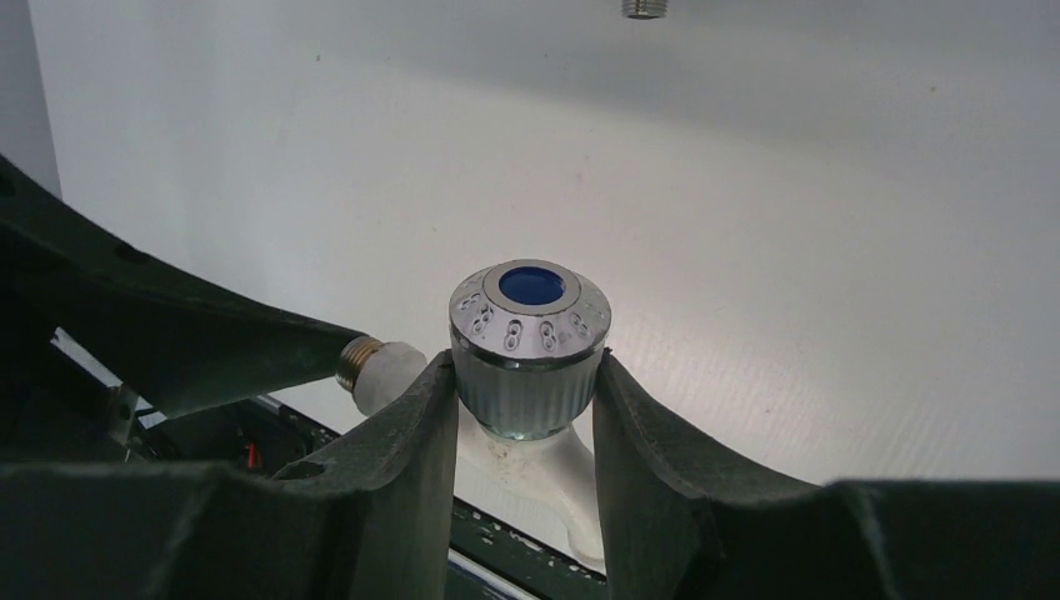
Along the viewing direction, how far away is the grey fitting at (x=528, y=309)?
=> 4.7 in
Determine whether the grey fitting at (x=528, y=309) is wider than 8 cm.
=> no
